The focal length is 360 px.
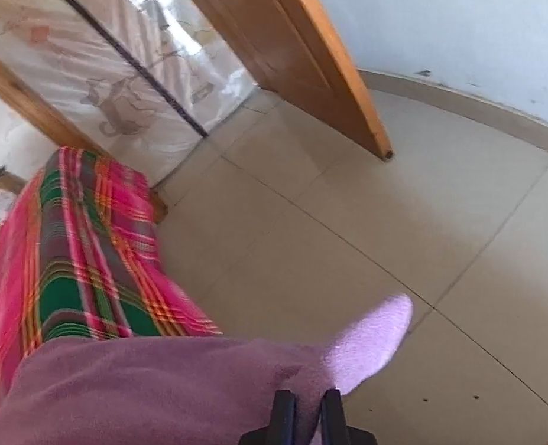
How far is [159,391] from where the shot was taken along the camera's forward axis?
13.3cm

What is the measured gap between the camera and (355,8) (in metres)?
1.064

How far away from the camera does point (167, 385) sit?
13.5cm

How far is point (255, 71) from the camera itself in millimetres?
1699

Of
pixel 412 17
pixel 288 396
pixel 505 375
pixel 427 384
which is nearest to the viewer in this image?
pixel 288 396

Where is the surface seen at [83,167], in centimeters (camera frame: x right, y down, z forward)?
(-30.7, -10.4, 52.7)

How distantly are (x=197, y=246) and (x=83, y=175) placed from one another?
2.827ft

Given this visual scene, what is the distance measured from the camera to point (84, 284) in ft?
0.782

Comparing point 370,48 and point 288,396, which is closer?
point 288,396

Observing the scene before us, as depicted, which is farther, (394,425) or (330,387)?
(394,425)

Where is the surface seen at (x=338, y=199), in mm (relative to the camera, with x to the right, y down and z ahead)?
(195, -74, 1104)

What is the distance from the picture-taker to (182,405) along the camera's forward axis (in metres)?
0.127

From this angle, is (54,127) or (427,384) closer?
(427,384)

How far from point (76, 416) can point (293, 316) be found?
33.28 inches

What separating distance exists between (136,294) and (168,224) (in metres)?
1.305

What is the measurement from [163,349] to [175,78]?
5.737 ft

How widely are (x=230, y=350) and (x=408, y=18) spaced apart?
1.101 metres

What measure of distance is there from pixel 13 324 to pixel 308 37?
897mm

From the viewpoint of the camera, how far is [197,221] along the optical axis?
56.45 inches

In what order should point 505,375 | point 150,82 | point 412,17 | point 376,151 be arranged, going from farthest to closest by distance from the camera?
point 150,82
point 376,151
point 412,17
point 505,375

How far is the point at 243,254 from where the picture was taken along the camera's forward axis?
1180 millimetres

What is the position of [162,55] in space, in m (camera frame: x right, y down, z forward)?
(-0.539, -0.833, 1.570)

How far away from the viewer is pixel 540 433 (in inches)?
18.44
